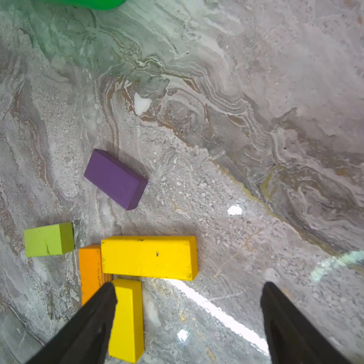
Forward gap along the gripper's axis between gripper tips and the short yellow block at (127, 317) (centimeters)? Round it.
approx. 5 cm
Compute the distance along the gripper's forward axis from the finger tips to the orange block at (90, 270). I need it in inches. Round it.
approx. 3 in
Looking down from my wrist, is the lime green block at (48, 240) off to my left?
yes
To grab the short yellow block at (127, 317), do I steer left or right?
left
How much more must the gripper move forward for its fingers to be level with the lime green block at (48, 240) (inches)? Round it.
approx. 4 in
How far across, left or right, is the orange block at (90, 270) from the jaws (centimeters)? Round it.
left 9 cm
